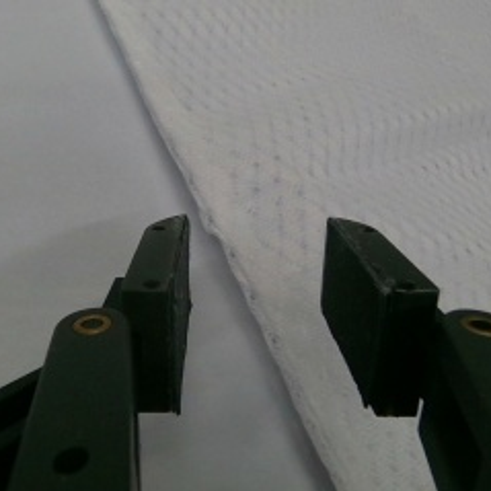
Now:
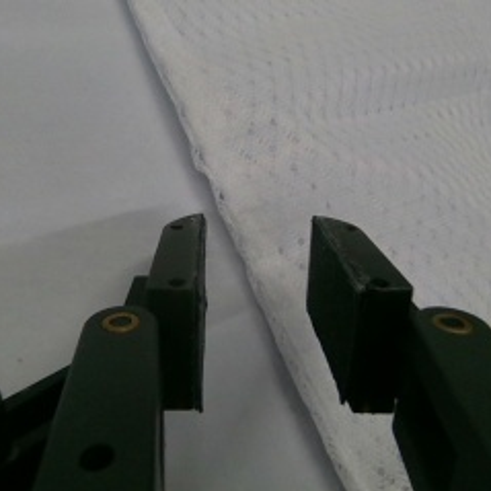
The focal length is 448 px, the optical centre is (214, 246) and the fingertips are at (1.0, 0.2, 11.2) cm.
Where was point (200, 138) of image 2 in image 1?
[208, 202]
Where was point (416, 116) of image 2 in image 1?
[421, 165]
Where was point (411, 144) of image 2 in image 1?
[418, 194]
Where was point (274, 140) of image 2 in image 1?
[279, 196]
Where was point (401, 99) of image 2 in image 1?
[405, 150]
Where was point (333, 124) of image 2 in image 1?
[336, 178]
